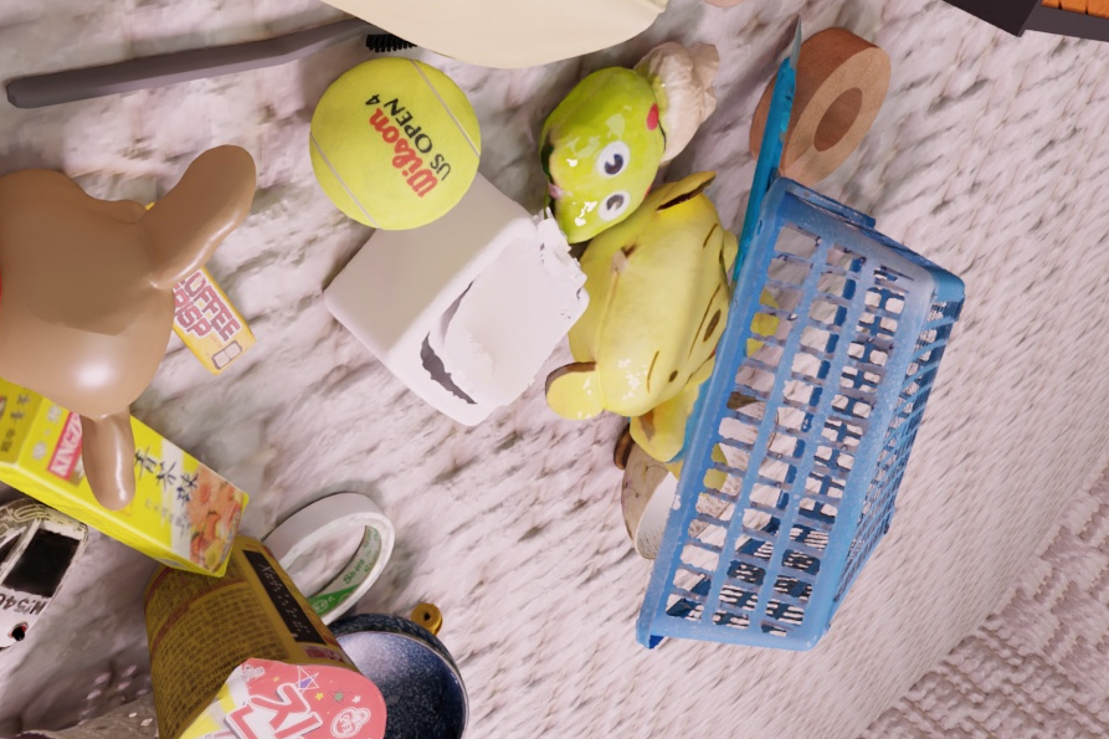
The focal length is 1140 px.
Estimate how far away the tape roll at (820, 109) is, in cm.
68.6
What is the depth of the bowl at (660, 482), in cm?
81.4
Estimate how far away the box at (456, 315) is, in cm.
52.7
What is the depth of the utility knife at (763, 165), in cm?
62.3
